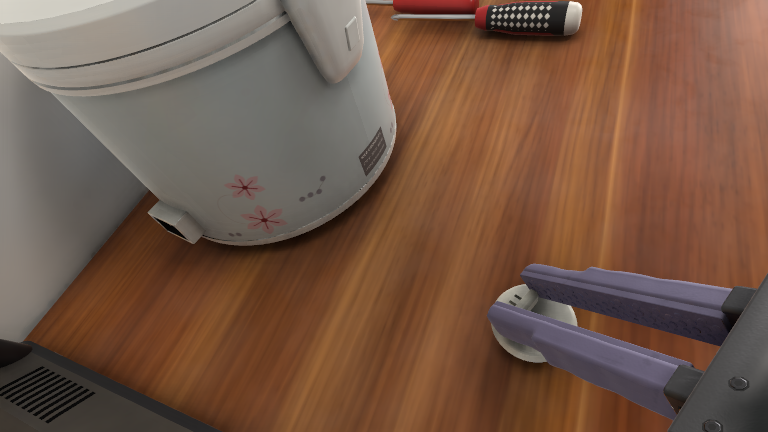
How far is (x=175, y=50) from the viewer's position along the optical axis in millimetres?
200

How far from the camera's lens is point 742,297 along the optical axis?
0.15 m

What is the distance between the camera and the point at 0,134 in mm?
313

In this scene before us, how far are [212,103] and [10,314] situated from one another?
10.67 inches

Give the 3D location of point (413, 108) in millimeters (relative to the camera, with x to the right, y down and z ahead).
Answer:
(28, -102, 404)

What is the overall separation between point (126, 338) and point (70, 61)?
0.21 metres

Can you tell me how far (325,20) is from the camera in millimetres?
221

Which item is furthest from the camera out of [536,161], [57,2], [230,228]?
[536,161]

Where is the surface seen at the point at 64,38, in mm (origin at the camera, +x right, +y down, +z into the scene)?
(-142, -79, 190)

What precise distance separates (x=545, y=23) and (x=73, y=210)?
0.46 m

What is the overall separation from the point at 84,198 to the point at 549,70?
43.3 centimetres

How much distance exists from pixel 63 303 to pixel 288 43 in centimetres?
30.0

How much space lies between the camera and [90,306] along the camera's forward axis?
34.6cm

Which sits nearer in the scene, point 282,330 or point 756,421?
point 756,421

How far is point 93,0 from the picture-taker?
18.4 centimetres

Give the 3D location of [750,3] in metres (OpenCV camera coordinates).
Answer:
(0.333, -0.193, 0.387)

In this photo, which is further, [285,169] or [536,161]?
[536,161]

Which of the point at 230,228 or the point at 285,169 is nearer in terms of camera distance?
the point at 285,169

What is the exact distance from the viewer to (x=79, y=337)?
1.081 ft

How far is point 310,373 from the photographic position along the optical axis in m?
0.27

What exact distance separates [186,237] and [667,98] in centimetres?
38.9

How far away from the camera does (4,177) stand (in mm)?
320

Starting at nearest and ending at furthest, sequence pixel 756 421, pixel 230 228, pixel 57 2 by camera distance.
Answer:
pixel 756 421
pixel 57 2
pixel 230 228
